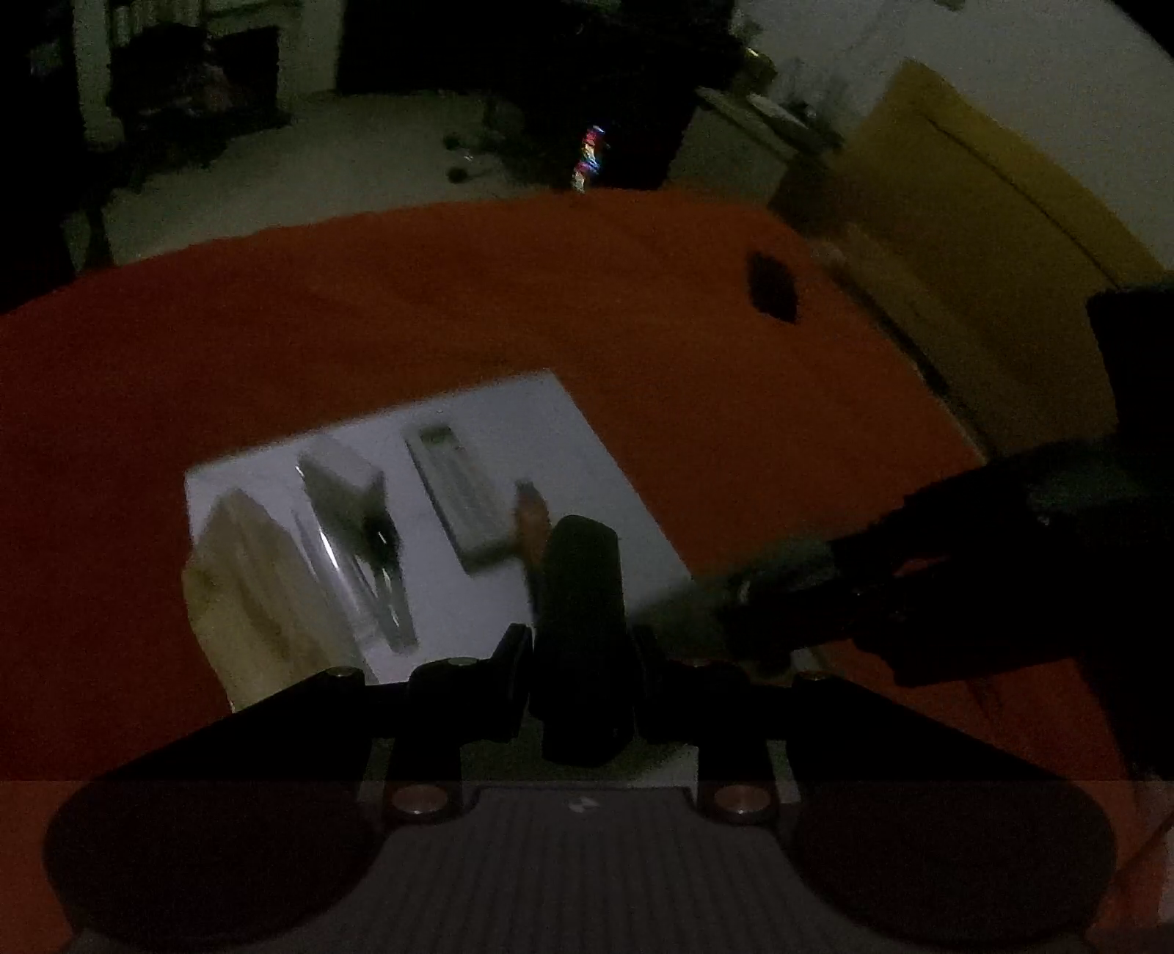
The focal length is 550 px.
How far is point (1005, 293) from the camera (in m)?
0.718
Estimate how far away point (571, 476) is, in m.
0.458
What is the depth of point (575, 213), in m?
0.778
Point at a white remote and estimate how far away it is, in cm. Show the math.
Position in the image: (475, 518)
Opposite edges: (434, 503), (487, 479)
Apparent size = √((487 − 434)² + (503 − 479)²) = 58 px
Physical size ≈ 4.5 cm
Distance from the camera = focal length × physical size / apparent size = 550 × 4.5 / 58 = 42.7 cm
